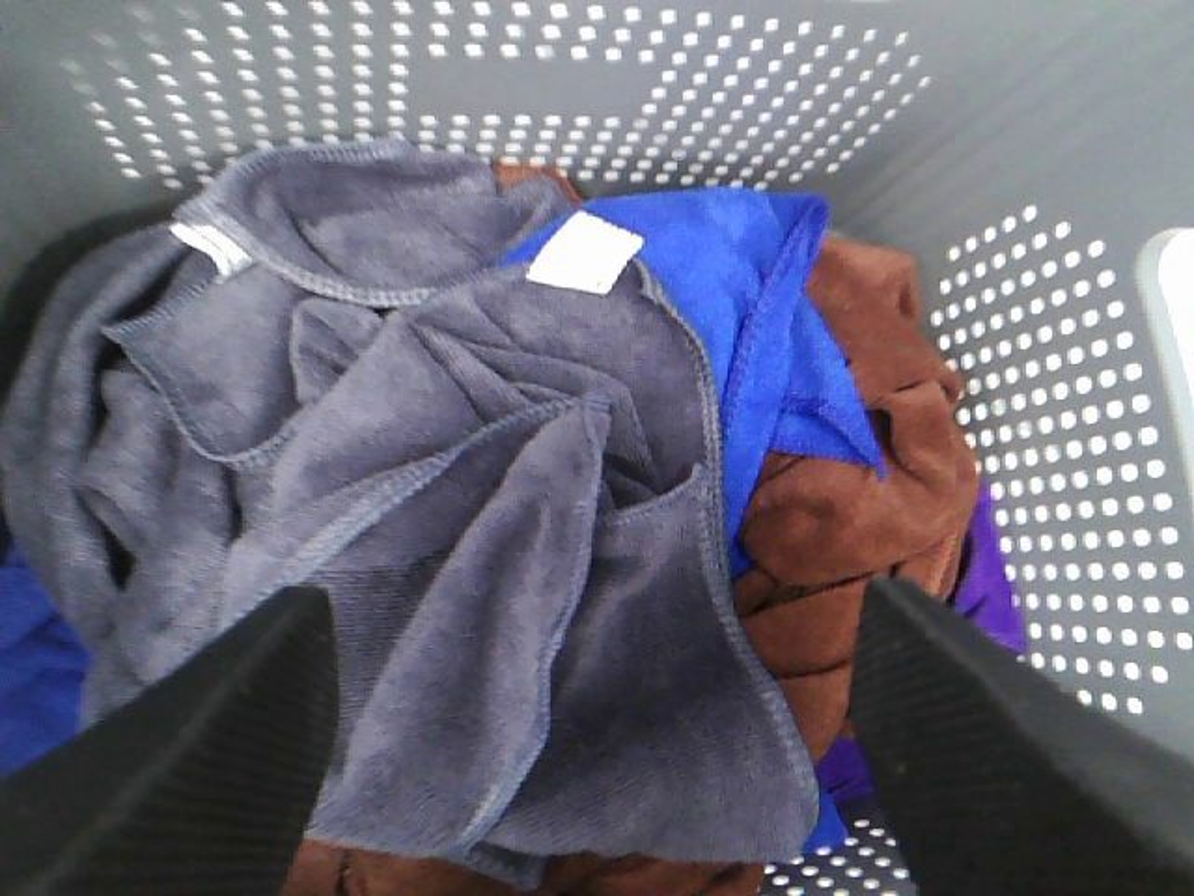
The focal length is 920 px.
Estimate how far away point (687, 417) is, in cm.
30.5
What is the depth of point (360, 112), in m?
0.282
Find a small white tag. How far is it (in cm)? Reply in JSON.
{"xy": [590, 251], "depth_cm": 29.4}
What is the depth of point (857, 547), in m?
0.305
